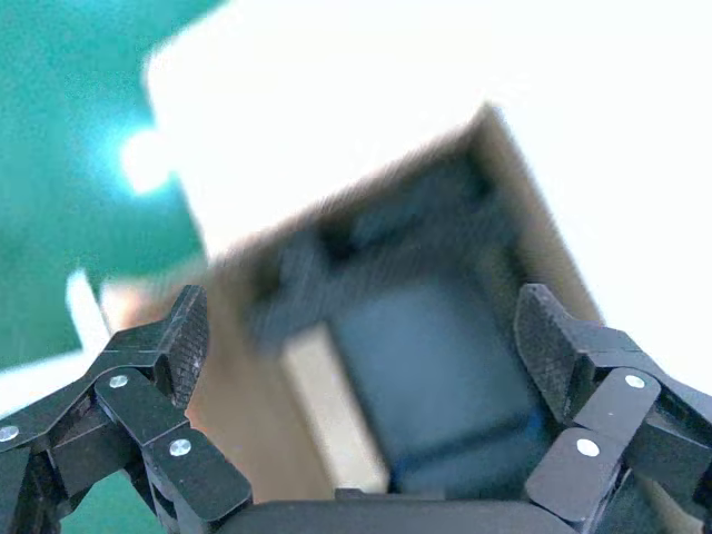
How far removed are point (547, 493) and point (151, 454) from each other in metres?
0.066

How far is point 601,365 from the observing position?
0.116m

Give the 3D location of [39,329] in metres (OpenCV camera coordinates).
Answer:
(-0.377, 0.075, 0.548)

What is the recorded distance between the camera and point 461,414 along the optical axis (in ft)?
1.694

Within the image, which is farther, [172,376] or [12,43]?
[12,43]

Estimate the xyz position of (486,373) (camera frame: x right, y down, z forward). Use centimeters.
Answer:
(13.5, 11.1, 51.1)

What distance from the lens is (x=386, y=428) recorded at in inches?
20.85

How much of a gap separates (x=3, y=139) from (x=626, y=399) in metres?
0.680

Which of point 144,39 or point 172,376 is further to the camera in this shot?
point 144,39

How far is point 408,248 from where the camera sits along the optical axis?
442 millimetres

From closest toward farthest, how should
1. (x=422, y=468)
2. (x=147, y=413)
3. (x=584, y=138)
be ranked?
(x=147, y=413)
(x=584, y=138)
(x=422, y=468)

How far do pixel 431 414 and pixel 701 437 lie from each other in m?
0.440

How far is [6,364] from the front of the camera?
556 millimetres

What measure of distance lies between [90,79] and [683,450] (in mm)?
624

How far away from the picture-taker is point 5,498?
0.073 metres

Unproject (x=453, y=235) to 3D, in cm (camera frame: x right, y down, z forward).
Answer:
(8.5, -2.8, 43.5)

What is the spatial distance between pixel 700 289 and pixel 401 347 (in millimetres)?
266

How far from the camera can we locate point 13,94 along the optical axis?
54.8 cm

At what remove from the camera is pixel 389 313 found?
521 millimetres

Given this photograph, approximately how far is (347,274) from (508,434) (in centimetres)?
23.8

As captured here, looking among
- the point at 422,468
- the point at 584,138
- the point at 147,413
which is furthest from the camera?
the point at 422,468

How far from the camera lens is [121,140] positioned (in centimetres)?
53.3

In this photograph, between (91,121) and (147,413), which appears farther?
(91,121)
